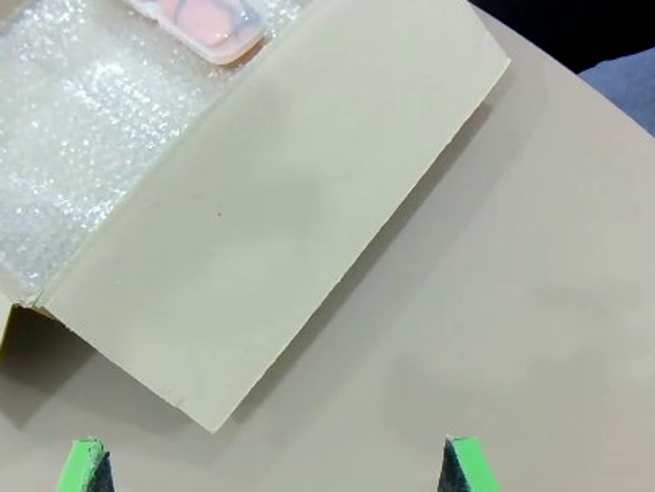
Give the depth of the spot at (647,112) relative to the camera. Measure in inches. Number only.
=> 54.7
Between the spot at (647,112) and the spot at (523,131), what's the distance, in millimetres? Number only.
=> 1218
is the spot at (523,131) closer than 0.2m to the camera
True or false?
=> False.
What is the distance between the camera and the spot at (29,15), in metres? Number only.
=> 0.432
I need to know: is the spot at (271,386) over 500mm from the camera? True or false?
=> False.
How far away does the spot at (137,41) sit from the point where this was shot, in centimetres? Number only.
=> 43.3
